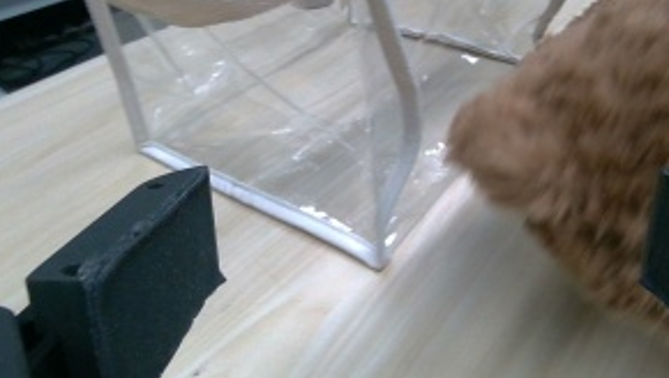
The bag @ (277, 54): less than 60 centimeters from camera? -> yep
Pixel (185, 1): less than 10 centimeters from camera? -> nope
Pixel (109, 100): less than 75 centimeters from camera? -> yep
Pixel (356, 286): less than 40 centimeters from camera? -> yep
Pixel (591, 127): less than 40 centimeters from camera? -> yep
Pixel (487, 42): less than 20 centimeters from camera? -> nope
